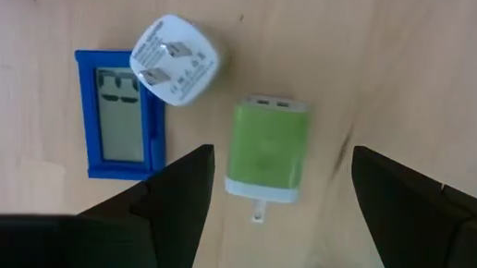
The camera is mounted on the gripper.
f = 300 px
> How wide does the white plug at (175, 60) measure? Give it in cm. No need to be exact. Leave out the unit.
3
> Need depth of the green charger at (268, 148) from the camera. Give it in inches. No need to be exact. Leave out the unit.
5
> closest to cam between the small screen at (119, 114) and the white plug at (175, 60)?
white plug
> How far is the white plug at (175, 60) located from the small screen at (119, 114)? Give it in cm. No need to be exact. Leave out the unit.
5
